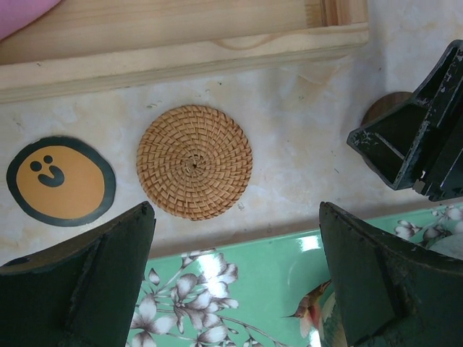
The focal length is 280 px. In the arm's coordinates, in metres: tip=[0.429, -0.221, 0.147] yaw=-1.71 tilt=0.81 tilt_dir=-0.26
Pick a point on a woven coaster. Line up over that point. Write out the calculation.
Woven coaster: pixel (195, 155)
Where the gripper would land: (222, 185)
Error right in the image ≈ -0.024 m
Error up in the image ≈ 0.029 m
Image right, in the arm's axes = (cos(yaw), sin(yaw)) = (cos(-1.71), sin(-1.71)) = (-0.139, -0.990)
Image up, in the arm's axes = (-sin(yaw), cos(yaw)) = (0.990, -0.139)
Move = error right · image right + error up · image up = -0.024 · (-0.139, -0.990) + 0.029 · (0.990, -0.139) = (0.032, 0.020) m
Target = tip + move = (0.429, -0.221) + (0.032, 0.020) = (0.461, -0.201) m
Length of the move = √(0.032² + 0.020²) = 0.038 m
Lined up already (within 0.02 m)? 0.038 ≥ 0.02, so no
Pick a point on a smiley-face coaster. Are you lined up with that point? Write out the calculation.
Smiley-face coaster: pixel (61, 182)
Where the gripper would land: (222, 185)
Error right in the image ≈ -0.145 m
Error up in the image ≈ 0.006 m
Image right, in the arm's axes = (cos(yaw), sin(yaw)) = (cos(-1.71), sin(-1.71)) = (-0.139, -0.990)
Image up, in the arm's axes = (-sin(yaw), cos(yaw)) = (0.990, -0.139)
Move = error right · image right + error up · image up = -0.145 · (-0.139, -0.990) + 0.006 · (0.990, -0.139) = (0.026, 0.143) m
Target = tip + move = (0.429, -0.221) + (0.026, 0.143) = (0.455, -0.078) m
Length of the move = √(0.026² + 0.143²) = 0.145 m
Lined up (within 0.02 m)? 0.145 ≥ 0.02, so no
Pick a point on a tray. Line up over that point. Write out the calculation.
Tray: pixel (89, 45)
Where the gripper would land: (222, 185)
Error right in the image ≈ -0.114 m
Error up in the image ≈ 0.124 m
Image right, in the arm's axes = (cos(yaw), sin(yaw)) = (cos(-1.71), sin(-1.71)) = (-0.139, -0.990)
Image up, in the arm's axes = (-sin(yaw), cos(yaw)) = (0.990, -0.139)
Move = error right · image right + error up · image up = -0.114 · (-0.139, -0.990) + 0.124 · (0.990, -0.139) = (0.139, 0.096) m
Target = tip + move = (0.429, -0.221) + (0.139, 0.096) = (0.568, -0.125) m
Length of the move = √(0.139² + 0.096²) = 0.169 m
Lined up already (within 0.02 m)? 0.169 ≥ 0.02, so no
